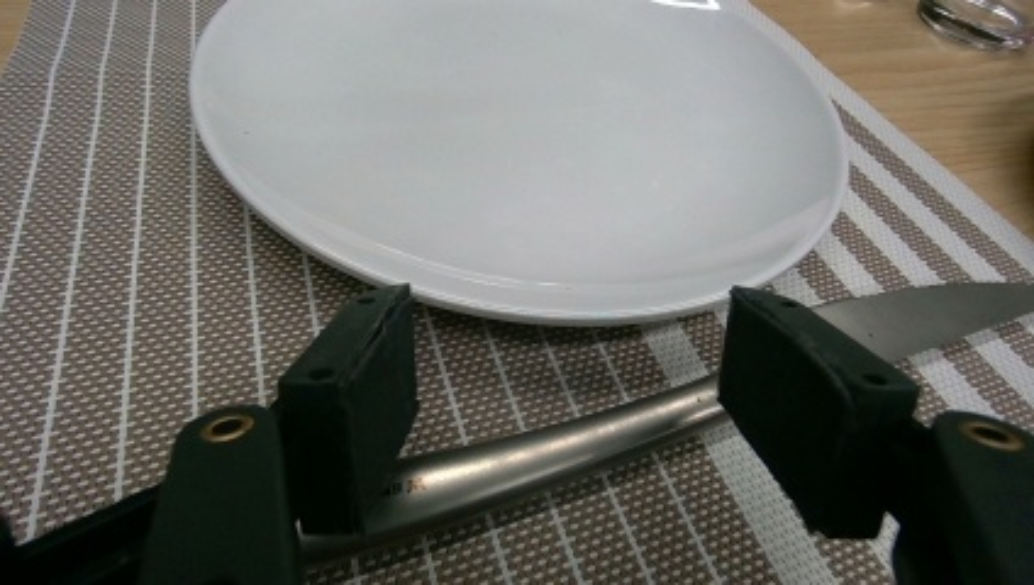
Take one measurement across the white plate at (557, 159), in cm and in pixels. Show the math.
True span ~ 17.5 cm
Opposite edges: (215, 162), (845, 162)
Apparent span = 845 - 215 = 630 px
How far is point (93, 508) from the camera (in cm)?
9.5
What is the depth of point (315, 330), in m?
0.12
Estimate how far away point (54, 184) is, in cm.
13.9
